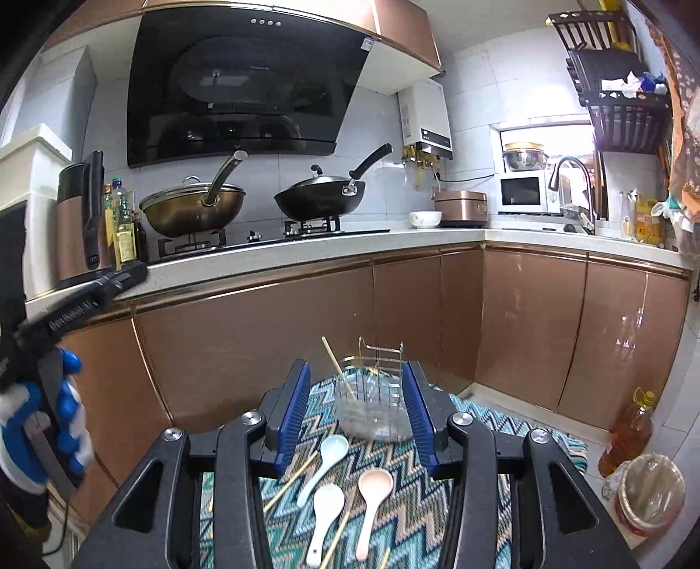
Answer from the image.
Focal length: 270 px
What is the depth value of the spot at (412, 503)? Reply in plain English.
Its depth is about 29.8 centimeters.
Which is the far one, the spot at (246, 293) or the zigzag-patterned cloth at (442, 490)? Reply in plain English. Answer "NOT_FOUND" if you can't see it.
The spot at (246, 293) is further.
